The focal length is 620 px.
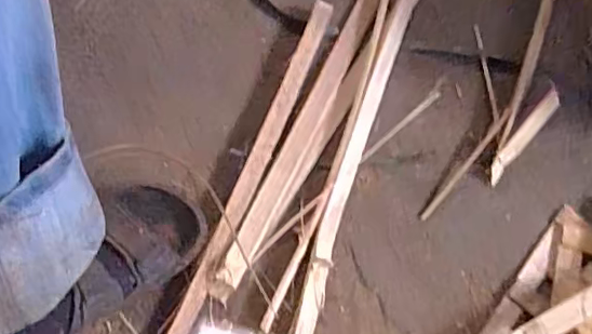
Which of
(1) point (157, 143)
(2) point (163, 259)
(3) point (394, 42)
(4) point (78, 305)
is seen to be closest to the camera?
(4) point (78, 305)

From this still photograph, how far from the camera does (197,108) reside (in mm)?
673

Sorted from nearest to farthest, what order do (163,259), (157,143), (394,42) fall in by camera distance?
(163,259)
(157,143)
(394,42)

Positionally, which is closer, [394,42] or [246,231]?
[246,231]

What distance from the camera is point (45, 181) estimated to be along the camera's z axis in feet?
1.30

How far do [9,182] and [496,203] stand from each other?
0.48 meters

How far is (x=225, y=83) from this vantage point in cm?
70.0

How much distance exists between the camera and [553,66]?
0.69m

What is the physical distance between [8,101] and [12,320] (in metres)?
0.18

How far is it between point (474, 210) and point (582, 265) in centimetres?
11.7

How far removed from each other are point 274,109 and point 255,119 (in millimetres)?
22

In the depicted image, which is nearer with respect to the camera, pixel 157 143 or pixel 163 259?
pixel 163 259

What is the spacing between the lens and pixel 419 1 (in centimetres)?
72.7

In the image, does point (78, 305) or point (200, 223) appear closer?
point (78, 305)

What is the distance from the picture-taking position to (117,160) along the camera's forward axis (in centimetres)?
61.9

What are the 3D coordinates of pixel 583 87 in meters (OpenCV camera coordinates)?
(0.301, -0.083, 0.681)

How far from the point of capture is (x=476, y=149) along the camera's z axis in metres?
0.67

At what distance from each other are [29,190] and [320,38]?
1.302 feet

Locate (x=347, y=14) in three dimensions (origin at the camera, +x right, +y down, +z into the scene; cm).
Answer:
(5.6, -17.0, 70.6)

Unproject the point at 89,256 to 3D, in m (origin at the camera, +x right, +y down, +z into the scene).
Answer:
(-0.159, 0.069, 0.461)

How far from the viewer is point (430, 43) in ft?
2.33

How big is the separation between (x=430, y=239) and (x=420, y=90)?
16.4cm

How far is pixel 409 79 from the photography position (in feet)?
2.28
